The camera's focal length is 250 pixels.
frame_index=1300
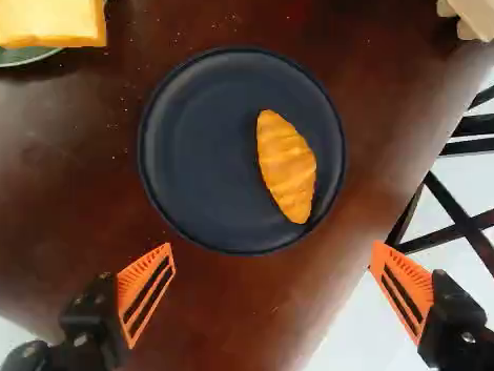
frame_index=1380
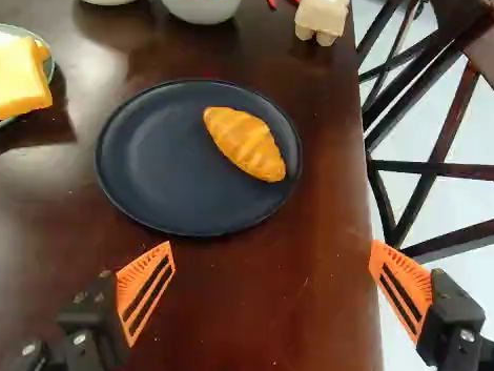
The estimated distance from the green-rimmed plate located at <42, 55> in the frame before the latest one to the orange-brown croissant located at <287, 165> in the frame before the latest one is 299mm.
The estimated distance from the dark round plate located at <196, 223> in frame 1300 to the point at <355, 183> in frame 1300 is 224mm.
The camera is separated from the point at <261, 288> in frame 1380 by 261mm.
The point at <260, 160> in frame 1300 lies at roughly 304mm from the camera.
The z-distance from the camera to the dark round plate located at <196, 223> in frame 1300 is 322mm.
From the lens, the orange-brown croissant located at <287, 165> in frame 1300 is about 289mm away.
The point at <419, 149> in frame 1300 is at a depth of 346mm.
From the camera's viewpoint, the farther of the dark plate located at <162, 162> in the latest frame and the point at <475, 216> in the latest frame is the point at <475, 216> in the latest frame.
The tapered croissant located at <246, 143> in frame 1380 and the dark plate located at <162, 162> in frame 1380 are 111mm apart.
